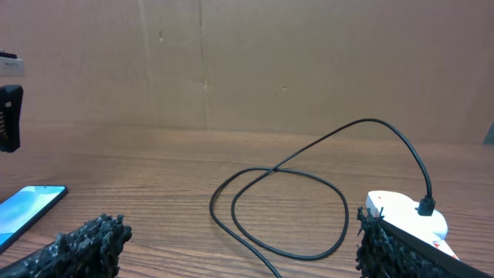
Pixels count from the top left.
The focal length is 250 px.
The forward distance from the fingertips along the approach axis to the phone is 21.7 cm.
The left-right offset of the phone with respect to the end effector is 32.9 cm left.
